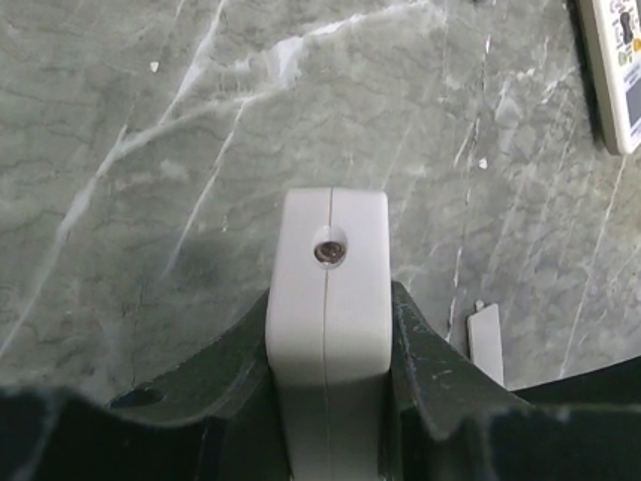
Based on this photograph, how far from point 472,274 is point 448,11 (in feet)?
0.40

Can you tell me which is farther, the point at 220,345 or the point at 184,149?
the point at 184,149

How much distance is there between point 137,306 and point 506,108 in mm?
204

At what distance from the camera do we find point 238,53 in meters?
0.18

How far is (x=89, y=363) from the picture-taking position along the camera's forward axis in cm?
16.1

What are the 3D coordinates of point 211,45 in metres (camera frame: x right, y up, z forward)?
(-0.032, 0.058, 0.177)

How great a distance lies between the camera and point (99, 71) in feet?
0.51

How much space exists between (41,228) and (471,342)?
195 mm

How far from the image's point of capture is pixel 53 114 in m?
0.15

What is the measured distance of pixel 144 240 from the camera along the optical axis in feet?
0.55

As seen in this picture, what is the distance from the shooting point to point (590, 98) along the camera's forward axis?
0.35 metres

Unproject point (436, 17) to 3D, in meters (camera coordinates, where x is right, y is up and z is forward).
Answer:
(0.050, 0.095, 0.244)

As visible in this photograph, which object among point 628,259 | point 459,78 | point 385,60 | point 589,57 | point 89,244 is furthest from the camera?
point 628,259

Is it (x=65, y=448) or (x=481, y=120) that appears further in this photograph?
(x=481, y=120)

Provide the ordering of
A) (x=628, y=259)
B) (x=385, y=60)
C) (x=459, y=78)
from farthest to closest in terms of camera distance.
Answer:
(x=628, y=259)
(x=459, y=78)
(x=385, y=60)

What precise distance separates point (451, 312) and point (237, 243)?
0.394 ft

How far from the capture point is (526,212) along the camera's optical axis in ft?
1.00

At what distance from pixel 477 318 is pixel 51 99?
204mm

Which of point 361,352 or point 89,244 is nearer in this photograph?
point 361,352

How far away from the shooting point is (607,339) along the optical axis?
38.6cm

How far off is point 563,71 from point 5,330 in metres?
0.30

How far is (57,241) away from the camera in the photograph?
0.15 m

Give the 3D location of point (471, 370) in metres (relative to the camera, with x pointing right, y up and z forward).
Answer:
(0.023, -0.020, 0.088)
